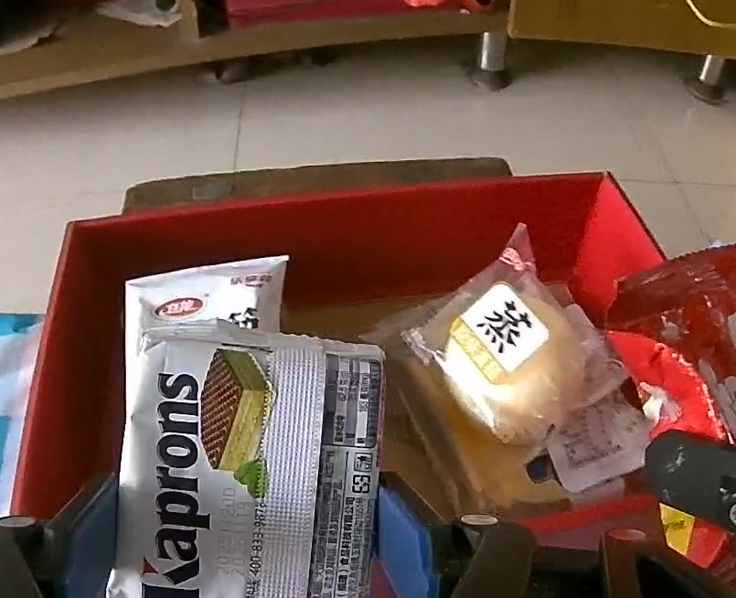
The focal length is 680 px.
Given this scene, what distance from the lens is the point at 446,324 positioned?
0.925 ft

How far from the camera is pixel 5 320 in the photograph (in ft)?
1.17

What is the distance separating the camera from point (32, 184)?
2.717ft

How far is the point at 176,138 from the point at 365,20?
0.977 feet

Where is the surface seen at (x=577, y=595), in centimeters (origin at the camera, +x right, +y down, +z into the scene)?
(3.2, 4.3, 9.1)

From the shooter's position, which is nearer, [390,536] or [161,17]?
[390,536]

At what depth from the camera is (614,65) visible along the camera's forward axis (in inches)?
40.56

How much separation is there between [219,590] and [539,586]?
0.07 metres

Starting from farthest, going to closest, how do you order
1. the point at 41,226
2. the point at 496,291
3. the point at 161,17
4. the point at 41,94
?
the point at 41,94 > the point at 161,17 > the point at 41,226 > the point at 496,291

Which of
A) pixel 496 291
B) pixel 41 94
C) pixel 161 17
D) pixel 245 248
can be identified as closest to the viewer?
pixel 496 291

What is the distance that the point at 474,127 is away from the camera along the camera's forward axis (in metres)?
0.90

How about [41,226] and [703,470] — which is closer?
[703,470]

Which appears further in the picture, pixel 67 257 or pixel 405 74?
pixel 405 74

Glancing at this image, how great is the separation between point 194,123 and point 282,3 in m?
0.21

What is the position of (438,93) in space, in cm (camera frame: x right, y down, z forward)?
(10.7, -29.3, 95.2)

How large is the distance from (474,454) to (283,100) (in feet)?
2.48

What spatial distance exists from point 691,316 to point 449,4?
2.558ft

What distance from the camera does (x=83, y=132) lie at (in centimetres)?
89.3

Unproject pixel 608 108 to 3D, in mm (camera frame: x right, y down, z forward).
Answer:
(365, -282, 953)

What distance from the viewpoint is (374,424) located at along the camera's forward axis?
0.14m

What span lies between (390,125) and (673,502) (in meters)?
0.80

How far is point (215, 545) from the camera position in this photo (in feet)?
0.43

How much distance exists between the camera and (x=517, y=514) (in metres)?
0.27
